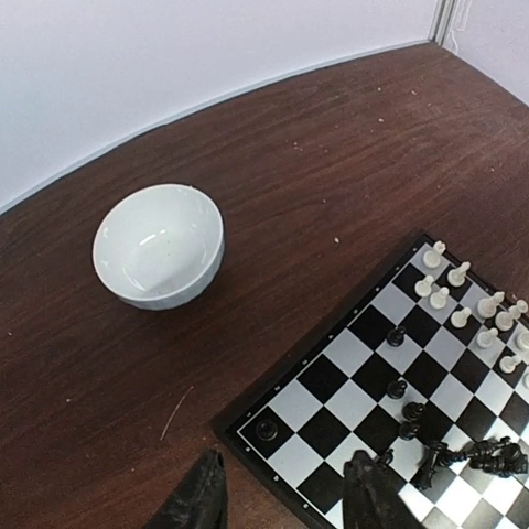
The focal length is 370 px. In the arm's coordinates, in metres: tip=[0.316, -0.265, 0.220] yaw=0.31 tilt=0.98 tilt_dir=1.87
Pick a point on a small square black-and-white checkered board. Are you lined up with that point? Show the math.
Small square black-and-white checkered board: at (331, 408)
Going straight down, the gripper lands at: (281, 476)
Offset right in the picture ≈ 0.040 m
Offset up in the picture ≈ 0.055 m
Picture right, in the arm's axes = (cos(yaw), sin(yaw)) = (cos(0.31), sin(0.31)) = (0.952, 0.305)
Picture up, in the arm's axes = (-sin(yaw), cos(yaw)) = (-0.305, 0.952)
Move = offset right × picture right + offset up × picture up = 0.040 × (0.952, 0.305) + 0.055 × (-0.305, 0.952) = (0.021, 0.065) m
Target = tip + move = (0.316, -0.265) + (0.021, 0.065) = (0.337, -0.200) m
Length of the move = √(0.021² + 0.065²) = 0.068 m
Lined up (within 0.02 m)? 0.068 ≥ 0.02, so no
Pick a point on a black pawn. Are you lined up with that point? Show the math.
Black pawn: at (397, 388)
Going straight down, the gripper lands at: (281, 476)
Offset right in the picture ≈ 0.091 m
Offset up in the picture ≈ 0.065 m
Picture right, in the arm's axes = (cos(yaw), sin(yaw)) = (cos(0.31), sin(0.31)) = (0.952, 0.305)
Picture up, in the arm's axes = (-sin(yaw), cos(yaw)) = (-0.305, 0.952)
Move = offset right × picture right + offset up × picture up = 0.091 × (0.952, 0.305) + 0.065 × (-0.305, 0.952) = (0.067, 0.090) m
Target = tip + move = (0.316, -0.265) + (0.067, 0.090) = (0.383, -0.175) m
Length of the move = √(0.067² + 0.090²) = 0.112 m
Lined up (within 0.02 m)? 0.112 ≥ 0.02, so no
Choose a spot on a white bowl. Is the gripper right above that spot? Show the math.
White bowl: at (159, 241)
Going straight down, the gripper lands at: (281, 476)
Offset right in the picture ≈ -0.122 m
Offset up in the picture ≈ 0.207 m
Picture right, in the arm's axes = (cos(yaw), sin(yaw)) = (cos(0.31), sin(0.31)) = (0.952, 0.305)
Picture up, in the arm's axes = (-sin(yaw), cos(yaw)) = (-0.305, 0.952)
Move = offset right × picture right + offset up × picture up = -0.122 × (0.952, 0.305) + 0.207 × (-0.305, 0.952) = (-0.179, 0.160) m
Target = tip + move = (0.316, -0.265) + (-0.179, 0.160) = (0.137, -0.105) m
Length of the move = √((-0.179)² + 0.160²) = 0.240 m
Lined up (within 0.02 m)? 0.240 ≥ 0.02, so no
